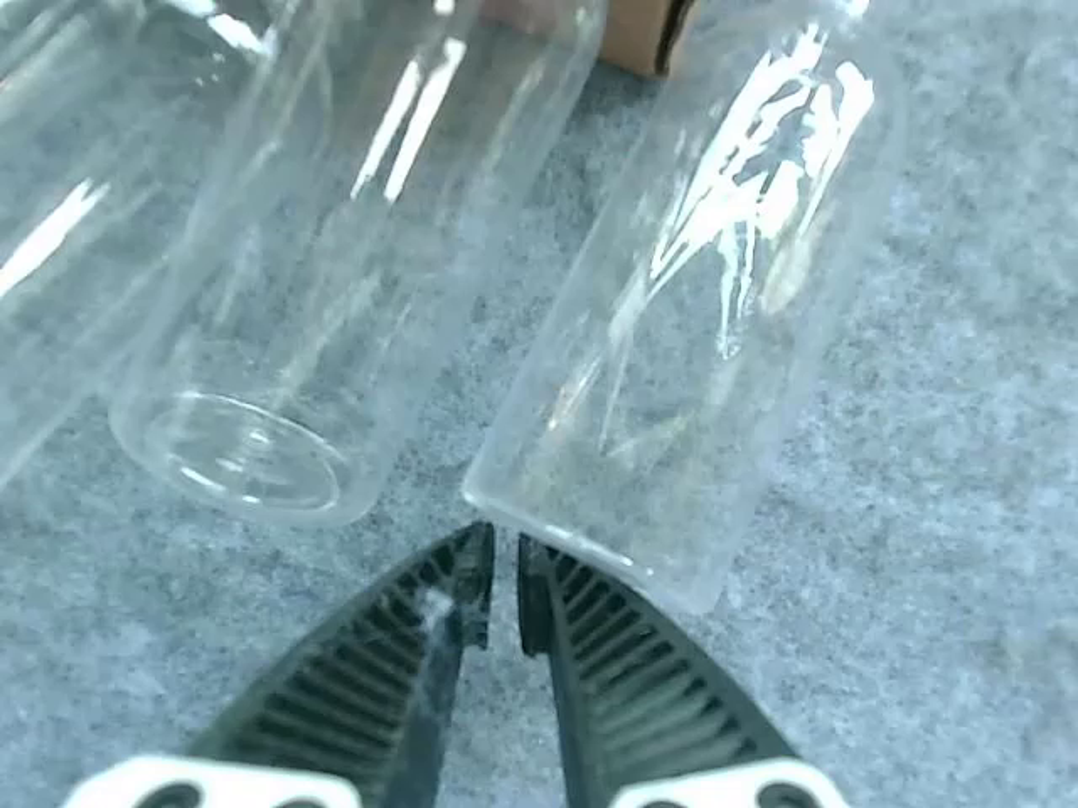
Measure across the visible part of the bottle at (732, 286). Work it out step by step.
True size ≈ 4.8 cm
Opposite edges: (598, 220), (826, 333)
Size in pixels = √((826 − 598)² + (333 − 220)²) = 254 px
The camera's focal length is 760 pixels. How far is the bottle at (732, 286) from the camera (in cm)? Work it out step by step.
Depth = focal length × true size / size in pixels = 760 × 4.8 / 254 = 14.4 cm
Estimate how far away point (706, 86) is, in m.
0.150
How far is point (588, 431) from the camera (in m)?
0.139
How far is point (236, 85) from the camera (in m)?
0.149
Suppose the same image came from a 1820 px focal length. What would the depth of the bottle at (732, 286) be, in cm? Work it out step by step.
Depth = focal length × true size / size in pixels = 1820 × 4.8 / 254 = 34.4 cm
